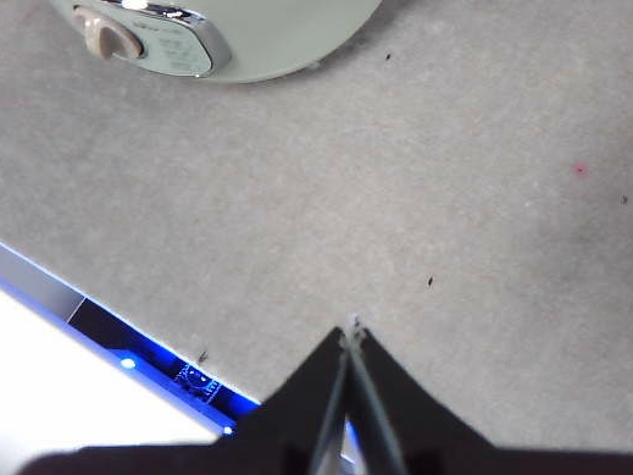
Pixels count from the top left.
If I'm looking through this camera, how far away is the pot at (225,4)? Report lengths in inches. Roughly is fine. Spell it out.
Eleven inches
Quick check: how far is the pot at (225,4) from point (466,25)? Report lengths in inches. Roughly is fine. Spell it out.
Eight inches
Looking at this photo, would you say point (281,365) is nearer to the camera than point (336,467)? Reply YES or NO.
NO
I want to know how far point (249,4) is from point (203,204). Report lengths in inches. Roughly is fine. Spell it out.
Six inches
